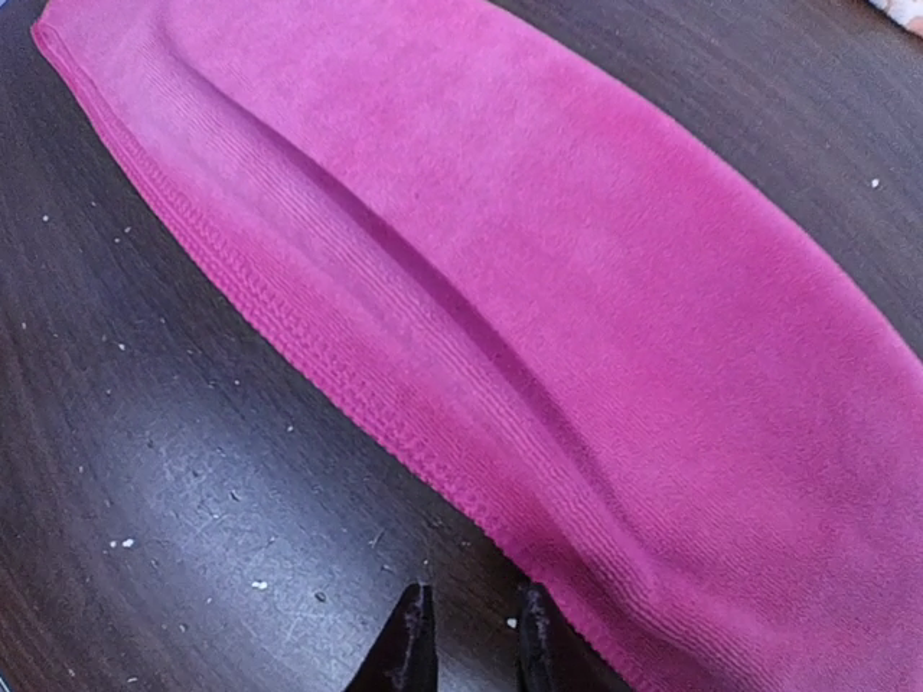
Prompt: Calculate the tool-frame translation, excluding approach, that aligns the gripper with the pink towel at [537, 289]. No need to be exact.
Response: right: 1 in, then up: 2 in

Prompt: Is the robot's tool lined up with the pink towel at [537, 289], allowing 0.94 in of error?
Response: no

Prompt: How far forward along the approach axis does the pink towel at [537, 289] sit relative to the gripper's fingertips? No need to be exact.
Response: 3 in

